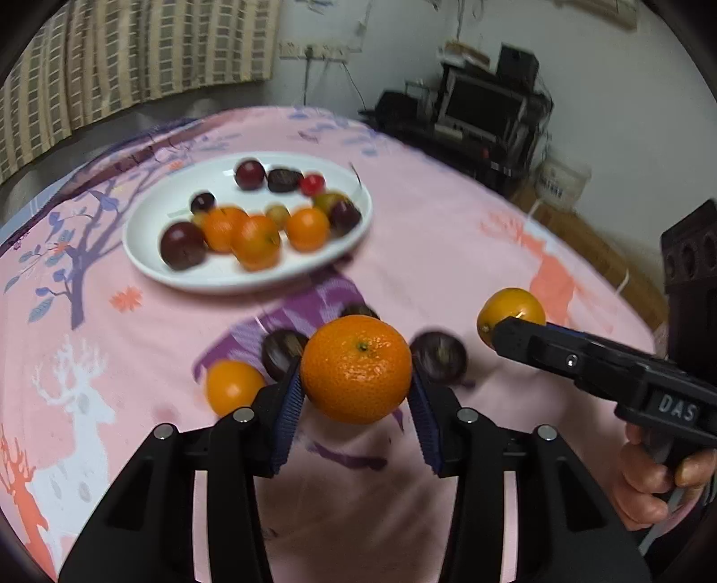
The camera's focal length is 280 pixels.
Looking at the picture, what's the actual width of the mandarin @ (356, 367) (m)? 0.043 meters, roughly.
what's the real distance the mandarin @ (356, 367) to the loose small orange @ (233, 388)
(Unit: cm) I get 7.5 centimeters.
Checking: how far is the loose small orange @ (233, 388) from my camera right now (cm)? The camera is 12.7 centimeters from the loose small orange @ (233, 388).
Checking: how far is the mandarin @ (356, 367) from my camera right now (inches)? Around 3.7 inches.
